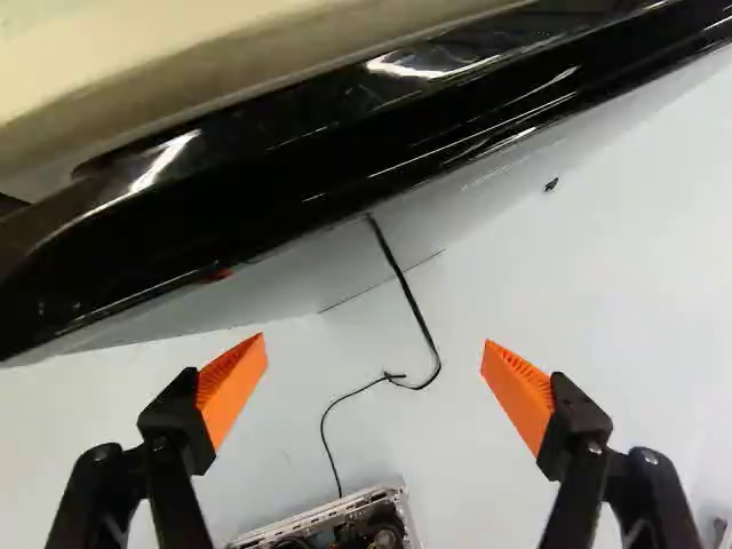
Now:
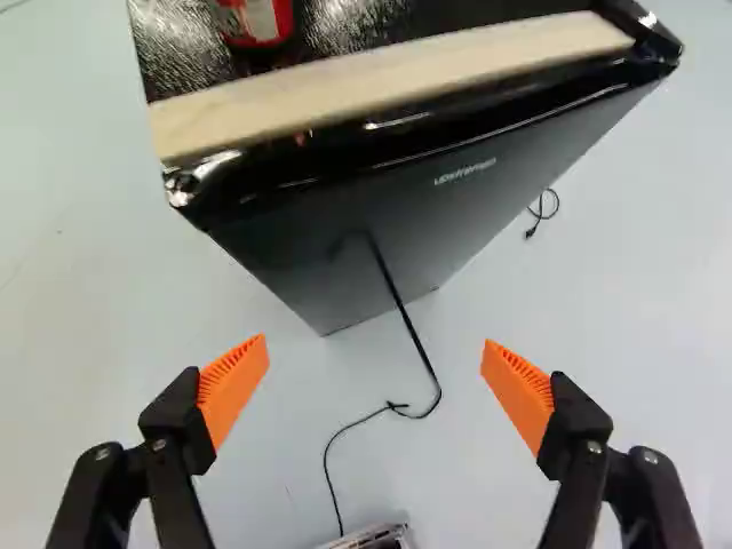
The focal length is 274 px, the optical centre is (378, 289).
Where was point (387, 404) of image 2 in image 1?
[384, 374]
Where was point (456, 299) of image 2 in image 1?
[462, 264]
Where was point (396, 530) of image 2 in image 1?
[392, 493]
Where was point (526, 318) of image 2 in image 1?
[537, 285]
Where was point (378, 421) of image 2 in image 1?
[374, 391]
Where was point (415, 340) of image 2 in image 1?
[414, 309]
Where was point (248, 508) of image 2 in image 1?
[249, 472]
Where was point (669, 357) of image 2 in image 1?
[683, 327]
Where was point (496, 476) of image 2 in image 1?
[491, 441]
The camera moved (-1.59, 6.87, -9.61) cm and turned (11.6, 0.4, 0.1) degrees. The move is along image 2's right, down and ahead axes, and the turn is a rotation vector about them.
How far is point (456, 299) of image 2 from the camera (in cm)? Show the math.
Same point in image 1: (462, 264)
Lens distortion: small
Without the rotation = (462, 264) rotated by (-11.6, -0.4, -0.1) degrees = (460, 320)
Shift in y = 320 - 299 = 21 px
Pixels from centre = 320 - 289 = 31 px
Depth = (focal length * move down - pixels from centre * move ahead) / shift = (274 * 6.87 - 31 * (-9.61)) / 21 = (1882.38 - (-297.91)) / 21 = 2180.29 / 21 = 103.8 cm
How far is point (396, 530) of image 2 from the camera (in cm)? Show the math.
Same point in image 1: (392, 493)
Lens distortion: small
Without the rotation = (392, 493) rotated by (-11.6, -0.4, -0.1) degrees = (393, 596)
Shift in y = 596 - 530 = 66 px
Pixels from centre = 596 - 289 = 307 px
Depth = (focal length * move down - pixels from centre * move ahead) / shift = (274 * 6.87 - 307 * (-9.61)) / 66 = (1882.38 - (-2950.27)) / 66 = 4832.65 / 66 = 73.2 cm
